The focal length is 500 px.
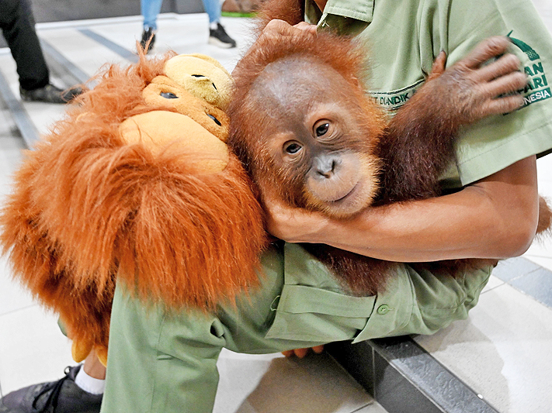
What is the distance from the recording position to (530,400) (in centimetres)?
91

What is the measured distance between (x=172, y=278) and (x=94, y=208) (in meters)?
0.14

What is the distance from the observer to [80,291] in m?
0.86

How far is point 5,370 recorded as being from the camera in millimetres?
1259

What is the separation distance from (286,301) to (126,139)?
353 mm

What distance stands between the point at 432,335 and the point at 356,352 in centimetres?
17

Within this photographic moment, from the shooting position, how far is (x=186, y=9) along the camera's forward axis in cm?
583

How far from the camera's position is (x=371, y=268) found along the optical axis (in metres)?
0.84

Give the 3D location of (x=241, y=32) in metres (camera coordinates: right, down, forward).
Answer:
(-0.09, -0.44, 1.27)

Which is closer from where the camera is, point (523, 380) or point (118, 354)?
point (118, 354)

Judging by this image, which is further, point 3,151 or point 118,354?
point 3,151

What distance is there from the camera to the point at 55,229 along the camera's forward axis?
2.36 feet

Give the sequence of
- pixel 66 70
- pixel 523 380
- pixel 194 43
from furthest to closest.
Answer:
1. pixel 194 43
2. pixel 66 70
3. pixel 523 380

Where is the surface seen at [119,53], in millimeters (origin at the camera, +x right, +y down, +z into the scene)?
(-1106, -1085, 3584)

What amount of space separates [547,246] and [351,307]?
0.93m

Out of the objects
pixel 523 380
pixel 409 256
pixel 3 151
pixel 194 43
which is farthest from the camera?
pixel 194 43

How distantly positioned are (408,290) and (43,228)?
2.02 ft

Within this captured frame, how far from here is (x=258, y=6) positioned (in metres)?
1.20

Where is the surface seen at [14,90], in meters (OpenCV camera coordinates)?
(-1.66, -0.74, 3.23)

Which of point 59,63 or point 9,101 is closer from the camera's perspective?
point 9,101

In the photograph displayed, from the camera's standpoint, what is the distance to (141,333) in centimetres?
76

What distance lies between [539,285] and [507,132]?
2.41 ft

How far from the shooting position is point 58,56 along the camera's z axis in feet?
11.8
